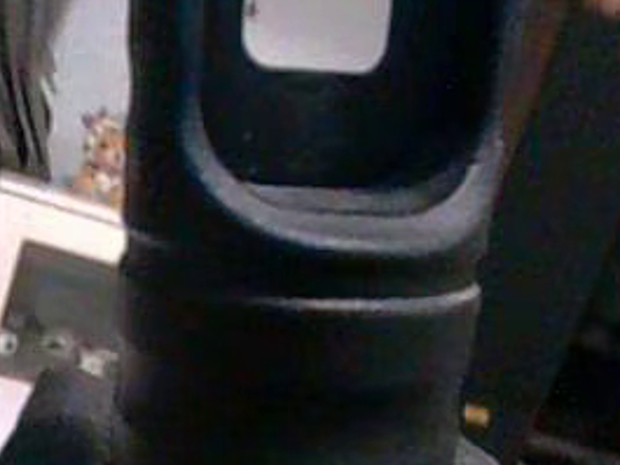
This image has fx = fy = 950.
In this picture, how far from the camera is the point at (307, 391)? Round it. 6 cm
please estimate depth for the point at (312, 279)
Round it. 6 cm
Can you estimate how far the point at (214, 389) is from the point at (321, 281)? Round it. 1 cm
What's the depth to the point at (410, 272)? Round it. 6 cm
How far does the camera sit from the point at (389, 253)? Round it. 6 cm
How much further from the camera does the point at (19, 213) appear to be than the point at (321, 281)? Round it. 127 cm
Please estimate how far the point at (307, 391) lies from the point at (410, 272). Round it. 1 cm
